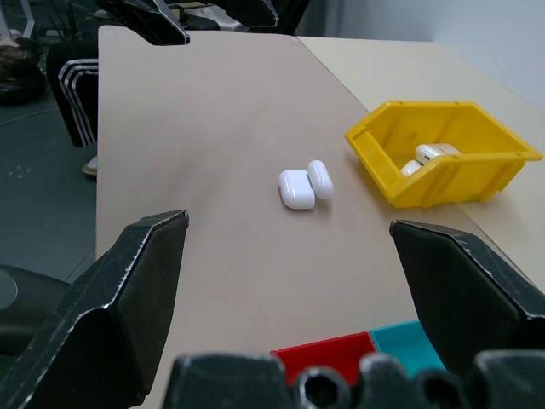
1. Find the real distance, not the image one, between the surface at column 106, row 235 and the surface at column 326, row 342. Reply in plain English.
The direct distance between the surface at column 106, row 235 and the surface at column 326, row 342 works out to 195 millimeters.
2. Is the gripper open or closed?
It's open.
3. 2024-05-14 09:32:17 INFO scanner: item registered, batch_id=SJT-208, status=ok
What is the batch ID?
The batch ID is SJT-208.
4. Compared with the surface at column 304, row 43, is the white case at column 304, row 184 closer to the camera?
yes
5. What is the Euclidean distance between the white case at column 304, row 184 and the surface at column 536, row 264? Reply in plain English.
The surface at column 536, row 264 lies at a distance from the white case at column 304, row 184 of about 238 millimeters.
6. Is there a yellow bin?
Yes, there is.
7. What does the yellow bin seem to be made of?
It seems to be made of plastic.
